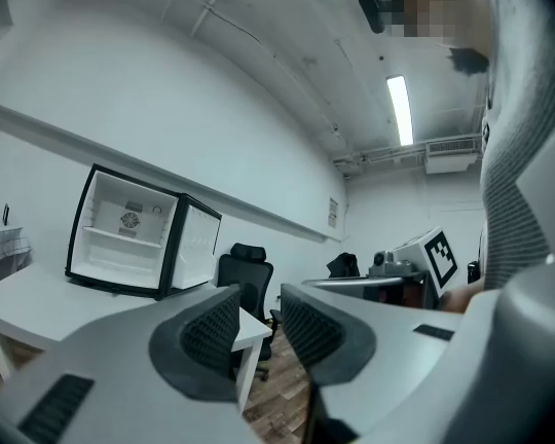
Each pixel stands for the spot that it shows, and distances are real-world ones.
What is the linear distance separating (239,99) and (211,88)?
1.205ft

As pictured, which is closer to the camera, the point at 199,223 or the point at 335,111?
the point at 199,223

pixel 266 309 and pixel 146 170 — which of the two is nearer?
pixel 146 170

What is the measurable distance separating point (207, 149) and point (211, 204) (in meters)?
0.510

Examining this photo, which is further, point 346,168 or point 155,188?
point 346,168

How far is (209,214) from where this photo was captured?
2.676ft

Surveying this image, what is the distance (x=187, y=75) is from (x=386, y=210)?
157.08 inches

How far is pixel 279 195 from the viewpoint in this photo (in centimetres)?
189.7

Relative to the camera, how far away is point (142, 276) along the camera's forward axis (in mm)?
560

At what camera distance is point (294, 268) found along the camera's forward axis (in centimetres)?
230.4

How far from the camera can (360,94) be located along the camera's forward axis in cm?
173.0

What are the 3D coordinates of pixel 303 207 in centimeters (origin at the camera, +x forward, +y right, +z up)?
(228.5, 39.1, 21.8)

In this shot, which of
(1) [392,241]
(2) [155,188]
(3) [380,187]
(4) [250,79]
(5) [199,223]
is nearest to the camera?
(2) [155,188]

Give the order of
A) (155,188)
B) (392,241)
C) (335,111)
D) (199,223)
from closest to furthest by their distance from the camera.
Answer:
1. (155,188)
2. (199,223)
3. (335,111)
4. (392,241)

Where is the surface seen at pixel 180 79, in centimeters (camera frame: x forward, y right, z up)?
(93.4, -88.3, 133.5)

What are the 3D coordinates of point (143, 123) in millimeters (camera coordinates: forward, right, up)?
(795, -1022, 749)

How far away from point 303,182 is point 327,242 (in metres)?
1.406

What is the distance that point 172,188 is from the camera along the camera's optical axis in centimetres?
108.7

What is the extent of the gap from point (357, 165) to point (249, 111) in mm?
2683

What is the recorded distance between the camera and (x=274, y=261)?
1.991 metres

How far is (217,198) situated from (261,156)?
0.725 m

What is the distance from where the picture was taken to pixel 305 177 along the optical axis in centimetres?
233.9

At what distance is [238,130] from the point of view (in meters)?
1.448
